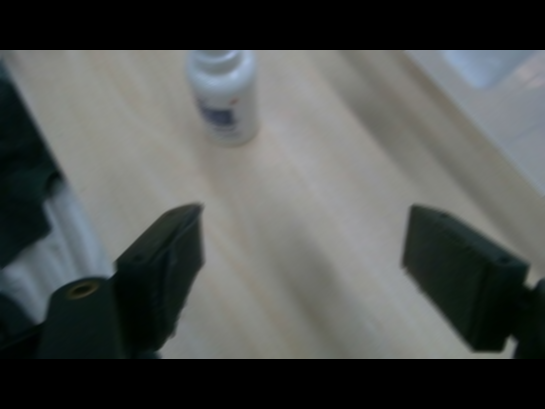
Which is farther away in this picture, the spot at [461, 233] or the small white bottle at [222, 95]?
the small white bottle at [222, 95]

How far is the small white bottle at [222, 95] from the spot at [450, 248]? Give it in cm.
approximately 10.0 cm

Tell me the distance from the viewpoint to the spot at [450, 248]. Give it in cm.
approximately 7.6 cm

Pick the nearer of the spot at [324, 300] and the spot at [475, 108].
the spot at [324, 300]

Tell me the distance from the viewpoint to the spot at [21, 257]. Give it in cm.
approximately 21.1 cm

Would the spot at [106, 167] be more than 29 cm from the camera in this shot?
no

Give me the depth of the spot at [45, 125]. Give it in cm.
approximately 17.0 cm

